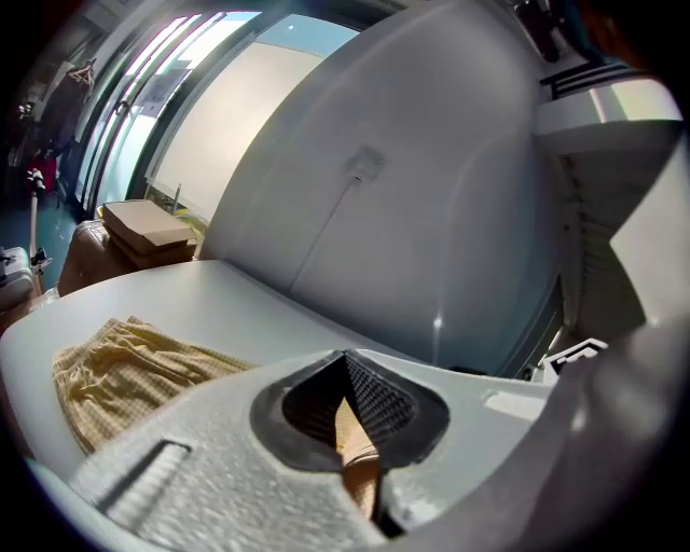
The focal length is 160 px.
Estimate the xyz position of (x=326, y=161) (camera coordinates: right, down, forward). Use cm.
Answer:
(-5.7, -36.5, 47.1)

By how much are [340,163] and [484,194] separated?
2.216ft

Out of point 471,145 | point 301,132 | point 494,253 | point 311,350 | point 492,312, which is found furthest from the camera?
point 492,312

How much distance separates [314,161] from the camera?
1.526 ft

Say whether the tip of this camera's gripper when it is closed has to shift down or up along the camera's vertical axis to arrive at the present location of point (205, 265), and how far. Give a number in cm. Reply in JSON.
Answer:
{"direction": "up", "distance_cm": 7.3}

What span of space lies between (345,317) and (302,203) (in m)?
0.436

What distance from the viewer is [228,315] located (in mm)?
293

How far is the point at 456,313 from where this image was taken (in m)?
0.710

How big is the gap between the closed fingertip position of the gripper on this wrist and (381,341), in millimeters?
621

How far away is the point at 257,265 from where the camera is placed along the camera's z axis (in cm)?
51.5

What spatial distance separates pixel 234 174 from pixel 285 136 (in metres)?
0.206

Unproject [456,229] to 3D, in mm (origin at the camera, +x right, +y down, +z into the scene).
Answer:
(478, -185, 598)

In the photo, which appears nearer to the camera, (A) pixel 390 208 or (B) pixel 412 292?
(A) pixel 390 208

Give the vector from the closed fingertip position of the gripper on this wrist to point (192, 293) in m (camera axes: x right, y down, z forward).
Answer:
(-0.330, -0.008, 0.162)

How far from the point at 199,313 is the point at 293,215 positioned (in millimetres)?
382

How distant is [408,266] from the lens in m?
0.603

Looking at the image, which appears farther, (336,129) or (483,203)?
(483,203)

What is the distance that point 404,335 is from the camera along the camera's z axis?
678mm

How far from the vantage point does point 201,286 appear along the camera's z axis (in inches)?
12.18

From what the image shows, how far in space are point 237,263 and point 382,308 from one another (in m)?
0.557

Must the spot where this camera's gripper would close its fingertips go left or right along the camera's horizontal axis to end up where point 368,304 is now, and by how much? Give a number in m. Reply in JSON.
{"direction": "right", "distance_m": 0.086}

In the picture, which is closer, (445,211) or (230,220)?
(230,220)

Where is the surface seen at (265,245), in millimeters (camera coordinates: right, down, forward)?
(-258, -91, 506)

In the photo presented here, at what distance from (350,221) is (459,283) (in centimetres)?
58.0

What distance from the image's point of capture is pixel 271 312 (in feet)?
1.301

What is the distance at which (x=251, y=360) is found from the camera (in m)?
0.235

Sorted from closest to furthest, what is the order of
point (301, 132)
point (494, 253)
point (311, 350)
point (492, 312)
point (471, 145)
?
point (311, 350)
point (301, 132)
point (471, 145)
point (494, 253)
point (492, 312)
